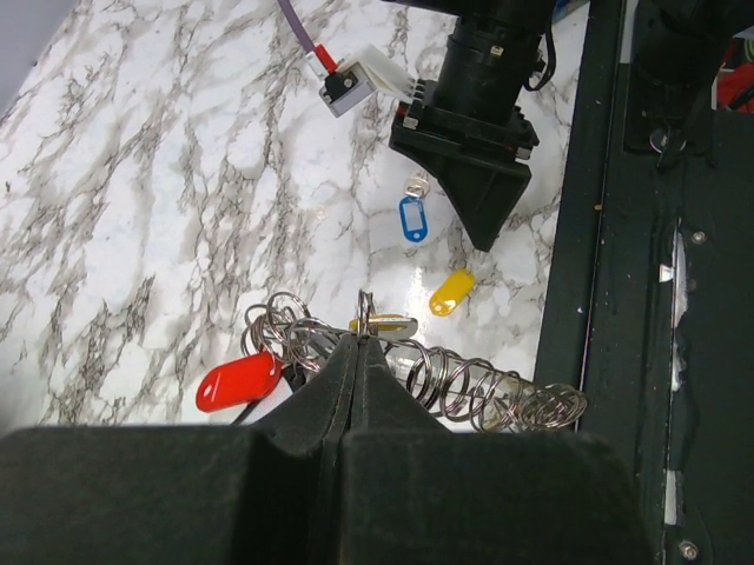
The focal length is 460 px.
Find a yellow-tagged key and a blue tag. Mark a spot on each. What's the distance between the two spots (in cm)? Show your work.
Yellow-tagged key: pixel (462, 281), depth ~ 40.5 cm
Blue tag: pixel (412, 208), depth ~ 44.2 cm
Difference in the image plane ~ 8.1 cm
Depth difference = 44.2 - 40.5 = 3.7 cm
Total distance = sqrt(difference in the image plane**2 + depth difference**2) = sqrt(8.1**2 + 3.7**2) = 8.9 cm
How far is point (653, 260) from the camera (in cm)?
38.8
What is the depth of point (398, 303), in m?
0.412
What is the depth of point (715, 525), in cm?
31.1
